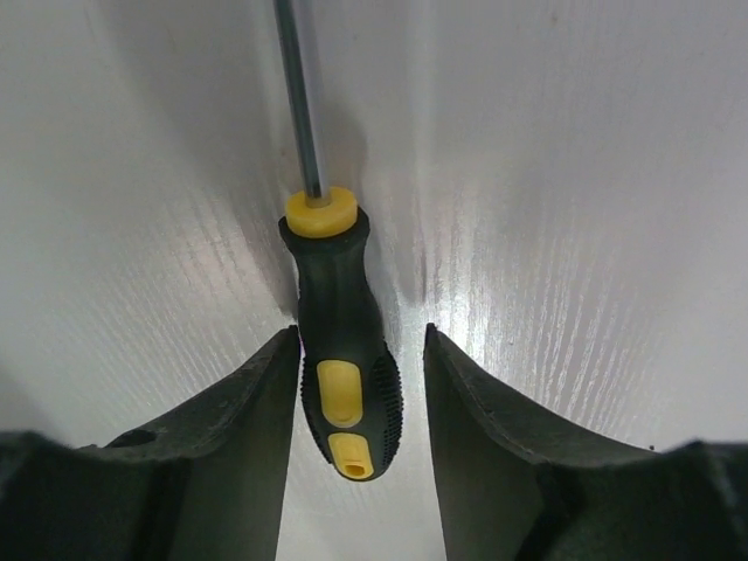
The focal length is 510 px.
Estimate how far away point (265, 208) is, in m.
0.126
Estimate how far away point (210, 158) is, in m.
0.116
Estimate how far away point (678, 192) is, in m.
0.131
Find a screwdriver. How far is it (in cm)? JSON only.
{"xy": [350, 385], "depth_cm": 13.7}
